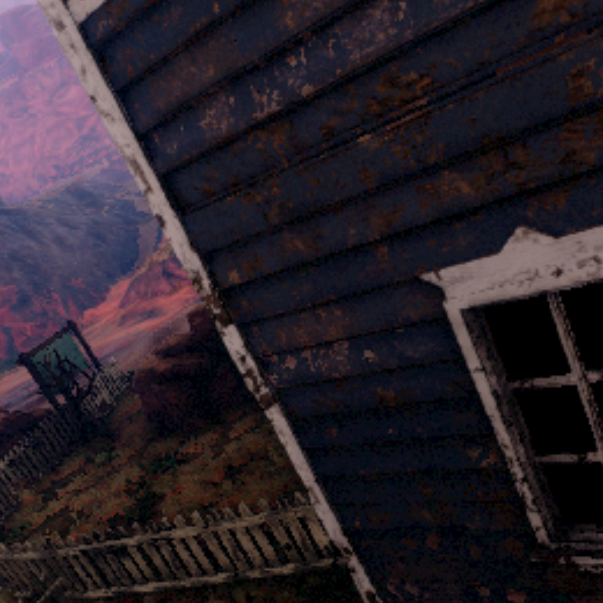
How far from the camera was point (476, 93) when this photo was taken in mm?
2969

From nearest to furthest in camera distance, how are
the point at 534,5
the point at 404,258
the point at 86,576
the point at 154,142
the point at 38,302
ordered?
1. the point at 534,5
2. the point at 404,258
3. the point at 154,142
4. the point at 86,576
5. the point at 38,302

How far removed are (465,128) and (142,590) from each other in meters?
8.08

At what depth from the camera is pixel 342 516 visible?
4622mm

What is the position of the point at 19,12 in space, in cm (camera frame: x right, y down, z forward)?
(-2804, -2792, 8729)

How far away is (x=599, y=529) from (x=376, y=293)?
163 cm

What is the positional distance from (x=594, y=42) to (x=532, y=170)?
0.48 meters

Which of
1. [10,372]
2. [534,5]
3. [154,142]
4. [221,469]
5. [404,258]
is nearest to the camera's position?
[534,5]

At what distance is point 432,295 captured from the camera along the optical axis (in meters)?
3.48

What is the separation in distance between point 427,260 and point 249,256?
1087mm

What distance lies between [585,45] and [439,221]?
898 mm

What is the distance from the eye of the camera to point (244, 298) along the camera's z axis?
427cm

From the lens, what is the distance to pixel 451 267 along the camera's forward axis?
3.32 metres

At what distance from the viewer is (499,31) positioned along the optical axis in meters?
2.85

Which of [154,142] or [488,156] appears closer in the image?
[488,156]

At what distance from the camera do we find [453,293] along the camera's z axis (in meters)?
3.37

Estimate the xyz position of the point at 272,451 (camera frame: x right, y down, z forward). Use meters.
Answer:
(-0.44, 2.36, 11.48)

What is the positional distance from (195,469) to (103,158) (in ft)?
215

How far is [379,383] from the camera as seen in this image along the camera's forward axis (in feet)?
12.9

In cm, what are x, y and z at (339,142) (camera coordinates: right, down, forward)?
(18, -66, 347)

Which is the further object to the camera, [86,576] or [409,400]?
[86,576]

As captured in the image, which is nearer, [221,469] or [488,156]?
[488,156]

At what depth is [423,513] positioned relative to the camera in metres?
4.15
